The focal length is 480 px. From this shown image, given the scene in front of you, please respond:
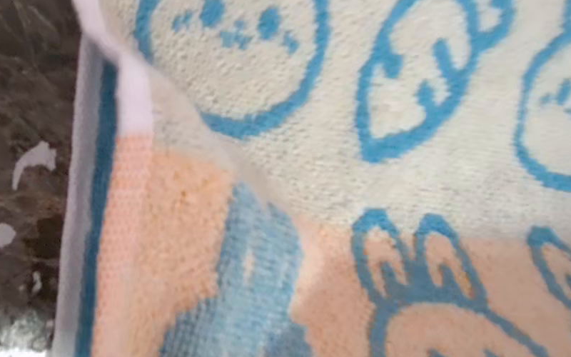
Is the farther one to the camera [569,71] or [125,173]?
[569,71]

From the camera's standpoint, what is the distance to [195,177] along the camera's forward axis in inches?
3.86

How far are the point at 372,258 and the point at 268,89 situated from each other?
50 millimetres

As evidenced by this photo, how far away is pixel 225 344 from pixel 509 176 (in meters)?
0.11

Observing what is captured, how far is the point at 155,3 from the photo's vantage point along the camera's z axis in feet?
0.34

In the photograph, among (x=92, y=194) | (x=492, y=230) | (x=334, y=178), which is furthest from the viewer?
(x=492, y=230)

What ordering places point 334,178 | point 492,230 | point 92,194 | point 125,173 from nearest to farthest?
point 125,173 → point 92,194 → point 334,178 → point 492,230

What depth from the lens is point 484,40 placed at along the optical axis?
156mm

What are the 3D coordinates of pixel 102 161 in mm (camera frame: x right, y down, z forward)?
(-43, -4, 108)

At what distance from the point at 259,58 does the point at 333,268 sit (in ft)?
0.17

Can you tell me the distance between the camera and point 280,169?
0.421 feet

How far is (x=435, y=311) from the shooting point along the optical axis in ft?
0.47

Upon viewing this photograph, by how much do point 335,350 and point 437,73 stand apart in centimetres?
7.5

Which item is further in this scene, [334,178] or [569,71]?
[569,71]

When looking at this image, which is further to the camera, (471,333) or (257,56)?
(471,333)

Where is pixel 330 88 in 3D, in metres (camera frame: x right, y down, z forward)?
(0.009, -0.021, 0.133)

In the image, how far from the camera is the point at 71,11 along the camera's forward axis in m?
0.10

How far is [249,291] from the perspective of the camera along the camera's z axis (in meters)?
0.11

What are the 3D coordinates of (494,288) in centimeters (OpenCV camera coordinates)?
(5.3, 2.8, 16.1)

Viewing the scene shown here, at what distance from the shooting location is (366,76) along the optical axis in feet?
0.45

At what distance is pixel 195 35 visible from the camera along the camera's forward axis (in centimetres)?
11.1

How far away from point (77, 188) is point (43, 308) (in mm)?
31
